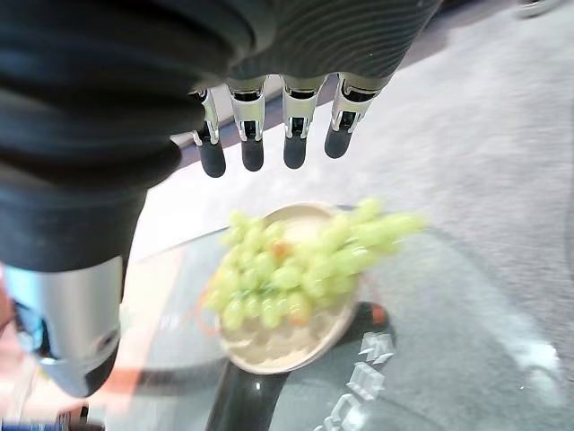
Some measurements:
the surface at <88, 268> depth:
6.2 cm.
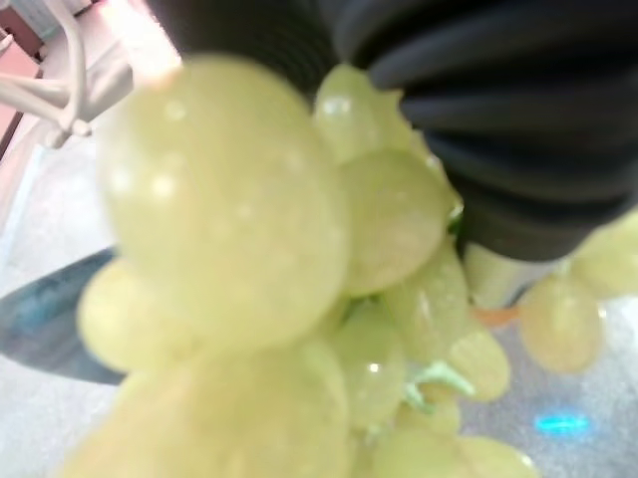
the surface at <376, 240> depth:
6.5 cm.
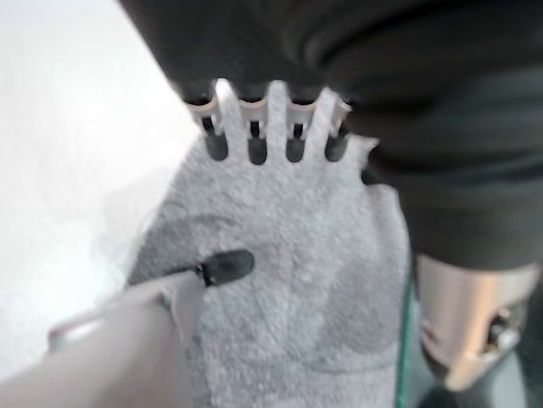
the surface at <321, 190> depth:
68.4 cm.
